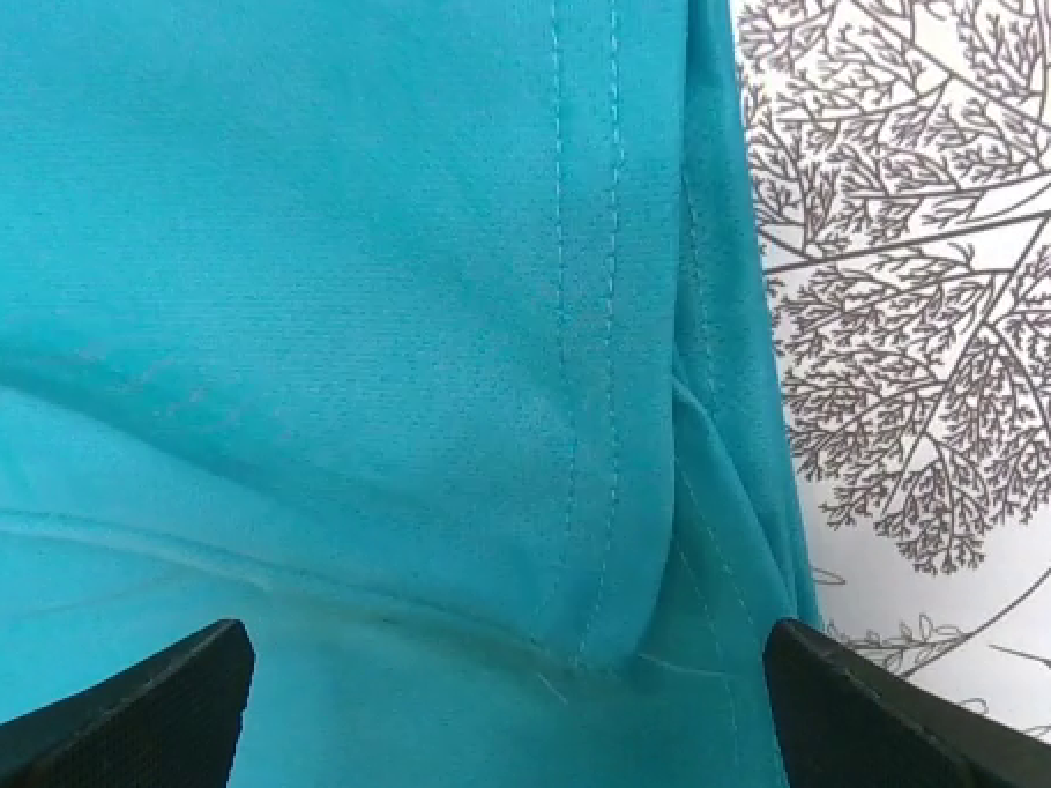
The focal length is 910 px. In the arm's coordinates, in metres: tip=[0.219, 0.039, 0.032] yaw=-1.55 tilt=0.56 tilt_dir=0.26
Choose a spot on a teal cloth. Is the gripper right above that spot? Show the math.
Teal cloth: at (310, 303)
Spot straight below the gripper: (521, 596)
Gap right in the picture: about -0.038 m
Gap up in the picture: about 0.051 m
Picture right, in the arm's axes = (cos(yaw), sin(yaw)) = (cos(-1.55), sin(-1.55)) = (0.021, -1.000)
Picture up, in the arm's axes = (-sin(yaw), cos(yaw)) = (1.000, 0.021)
Move = gap right * picture right + gap up * picture up = -0.038 * (0.021, -1.000) + 0.051 * (1.000, 0.021) = (0.050, 0.039) m
New position = tip + move = (0.219, 0.039) + (0.050, 0.039) = (0.269, 0.078) m
Distance to move = sqrt(0.050^2 + 0.039^2) = 0.063 m
Lined up (within 0.02 m)? 0.063 >= 0.02, so no
